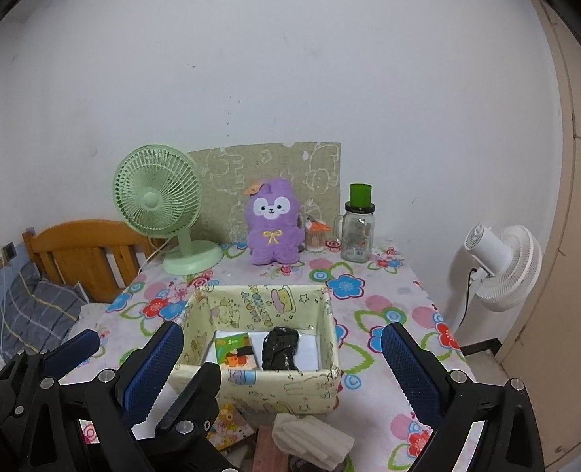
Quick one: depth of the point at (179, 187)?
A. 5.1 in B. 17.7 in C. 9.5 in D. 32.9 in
B

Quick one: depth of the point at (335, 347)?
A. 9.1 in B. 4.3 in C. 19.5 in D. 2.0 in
A

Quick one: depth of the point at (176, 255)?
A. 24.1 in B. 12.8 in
A

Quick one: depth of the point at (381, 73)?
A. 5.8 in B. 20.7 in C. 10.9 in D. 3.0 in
B

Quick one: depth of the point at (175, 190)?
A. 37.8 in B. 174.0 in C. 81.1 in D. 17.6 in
D

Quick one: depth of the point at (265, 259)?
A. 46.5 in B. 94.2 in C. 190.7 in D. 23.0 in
D

